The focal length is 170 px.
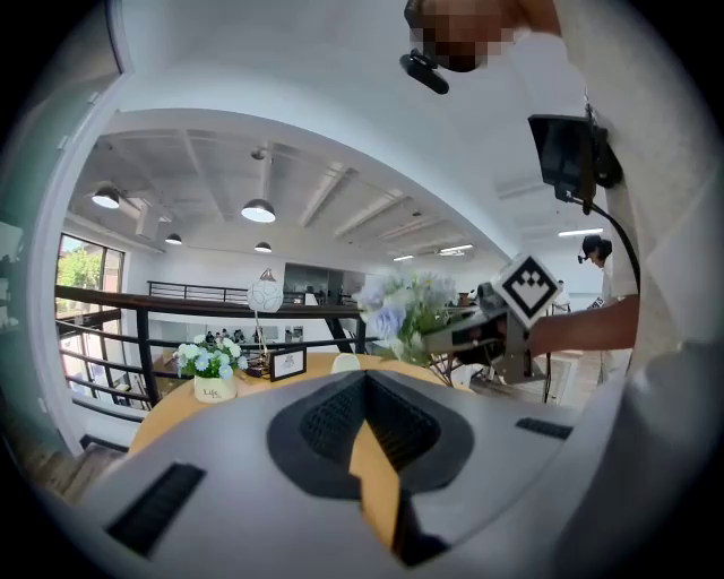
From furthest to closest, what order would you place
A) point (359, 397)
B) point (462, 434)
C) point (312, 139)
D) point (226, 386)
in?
point (312, 139) > point (226, 386) > point (359, 397) > point (462, 434)

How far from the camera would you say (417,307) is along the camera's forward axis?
223 millimetres

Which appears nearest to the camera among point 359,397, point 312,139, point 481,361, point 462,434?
point 462,434

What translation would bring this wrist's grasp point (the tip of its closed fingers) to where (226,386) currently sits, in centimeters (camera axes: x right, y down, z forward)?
(-35.9, 20.4, 23.0)

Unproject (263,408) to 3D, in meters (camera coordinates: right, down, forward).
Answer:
(-0.039, 0.048, 0.054)

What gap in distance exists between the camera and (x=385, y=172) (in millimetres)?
1188

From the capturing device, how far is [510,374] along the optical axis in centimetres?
16.6

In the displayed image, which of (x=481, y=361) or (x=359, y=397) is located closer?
(x=359, y=397)

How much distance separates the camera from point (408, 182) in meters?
1.287

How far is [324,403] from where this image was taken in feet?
0.220

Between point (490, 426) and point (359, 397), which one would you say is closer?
point (490, 426)

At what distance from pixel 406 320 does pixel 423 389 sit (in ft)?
0.467

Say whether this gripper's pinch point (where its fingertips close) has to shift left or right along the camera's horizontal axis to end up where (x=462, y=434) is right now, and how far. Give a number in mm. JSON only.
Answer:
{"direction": "right", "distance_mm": 27}

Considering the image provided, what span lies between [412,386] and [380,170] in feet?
4.787

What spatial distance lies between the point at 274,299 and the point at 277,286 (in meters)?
0.047

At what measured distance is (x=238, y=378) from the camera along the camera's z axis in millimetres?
473

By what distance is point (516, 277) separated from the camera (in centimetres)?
15.2

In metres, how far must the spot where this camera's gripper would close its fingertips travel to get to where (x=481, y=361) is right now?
0.190

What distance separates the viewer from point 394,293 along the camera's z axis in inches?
8.43

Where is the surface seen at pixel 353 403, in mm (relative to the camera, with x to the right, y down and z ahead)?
(-5, 66, 87)

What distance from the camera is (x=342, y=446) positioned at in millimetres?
69

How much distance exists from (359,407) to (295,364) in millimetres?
582

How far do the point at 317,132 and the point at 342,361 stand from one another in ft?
4.126

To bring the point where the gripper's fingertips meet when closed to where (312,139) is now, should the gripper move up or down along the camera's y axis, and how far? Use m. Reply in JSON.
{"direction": "up", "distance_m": 1.017}

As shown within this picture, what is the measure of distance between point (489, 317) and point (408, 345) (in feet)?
0.357

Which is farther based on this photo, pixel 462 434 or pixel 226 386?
pixel 226 386

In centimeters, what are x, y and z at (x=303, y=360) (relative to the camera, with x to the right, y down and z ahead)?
(-22.0, 27.7, 60.4)
